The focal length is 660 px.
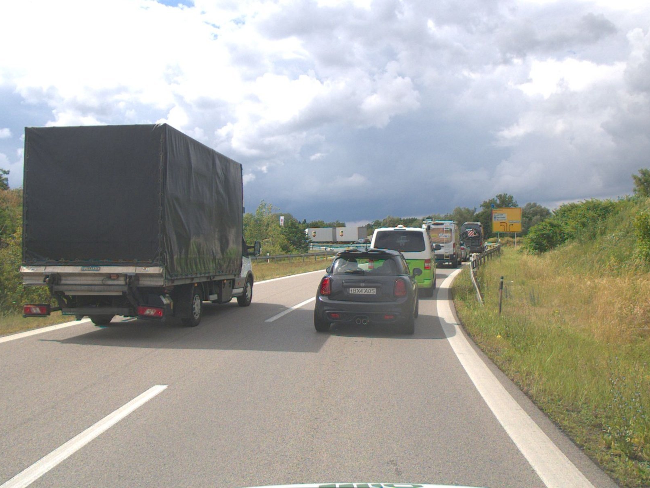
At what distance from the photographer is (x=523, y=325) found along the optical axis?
11035mm

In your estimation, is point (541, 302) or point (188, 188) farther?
point (541, 302)

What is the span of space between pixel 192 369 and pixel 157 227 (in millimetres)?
2642

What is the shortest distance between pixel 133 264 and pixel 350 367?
369 centimetres

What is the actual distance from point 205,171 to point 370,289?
3.85m

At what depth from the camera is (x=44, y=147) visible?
10043 mm

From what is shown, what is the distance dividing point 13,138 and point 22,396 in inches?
187

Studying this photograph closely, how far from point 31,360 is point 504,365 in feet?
20.5

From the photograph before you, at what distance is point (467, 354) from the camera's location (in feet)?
30.2

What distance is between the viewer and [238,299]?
15.5m

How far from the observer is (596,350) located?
9.72 metres

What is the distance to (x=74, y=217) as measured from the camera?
979 centimetres

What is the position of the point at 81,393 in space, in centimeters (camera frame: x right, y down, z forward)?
(-249, 145, 677)

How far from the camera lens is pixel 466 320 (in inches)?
521

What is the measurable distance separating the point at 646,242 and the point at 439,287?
753 cm

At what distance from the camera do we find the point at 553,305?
1677 cm

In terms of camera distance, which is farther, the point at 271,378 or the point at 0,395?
the point at 271,378

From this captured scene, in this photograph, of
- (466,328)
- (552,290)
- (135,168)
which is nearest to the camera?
(135,168)

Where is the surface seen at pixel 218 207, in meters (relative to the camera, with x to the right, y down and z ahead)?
(-2.10, -0.68, 12.94)

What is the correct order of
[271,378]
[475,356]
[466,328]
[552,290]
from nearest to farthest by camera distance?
1. [271,378]
2. [475,356]
3. [466,328]
4. [552,290]

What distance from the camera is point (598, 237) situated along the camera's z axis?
32832 mm

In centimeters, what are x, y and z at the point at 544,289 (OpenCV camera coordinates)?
(692, 136, 2054)

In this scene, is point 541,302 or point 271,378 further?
point 541,302
